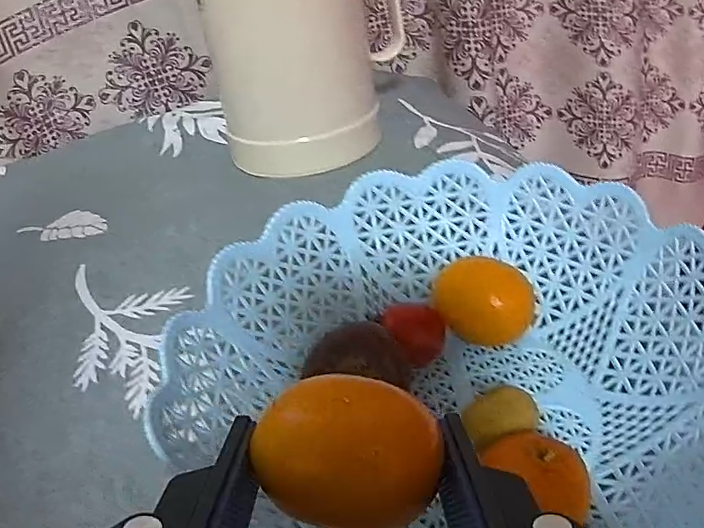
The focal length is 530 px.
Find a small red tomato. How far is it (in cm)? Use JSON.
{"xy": [414, 330], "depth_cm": 20.8}
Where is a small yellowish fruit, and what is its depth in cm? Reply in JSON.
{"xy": [502, 415], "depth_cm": 16.9}
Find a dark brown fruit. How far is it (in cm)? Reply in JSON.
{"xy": [357, 355], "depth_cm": 19.2}
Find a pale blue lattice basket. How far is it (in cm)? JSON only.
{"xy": [650, 287], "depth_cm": 19.3}
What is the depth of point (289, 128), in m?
0.36
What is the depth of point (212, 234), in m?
0.33
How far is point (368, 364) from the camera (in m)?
0.19
